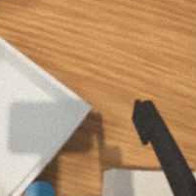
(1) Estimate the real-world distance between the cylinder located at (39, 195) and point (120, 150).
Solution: 0.084 meters
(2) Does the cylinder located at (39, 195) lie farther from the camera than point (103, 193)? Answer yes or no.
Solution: no
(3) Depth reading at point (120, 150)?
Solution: 0.231 meters
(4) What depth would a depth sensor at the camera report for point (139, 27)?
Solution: 0.279 meters
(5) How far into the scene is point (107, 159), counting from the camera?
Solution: 0.226 meters
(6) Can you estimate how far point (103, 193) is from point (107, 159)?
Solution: 0.030 meters
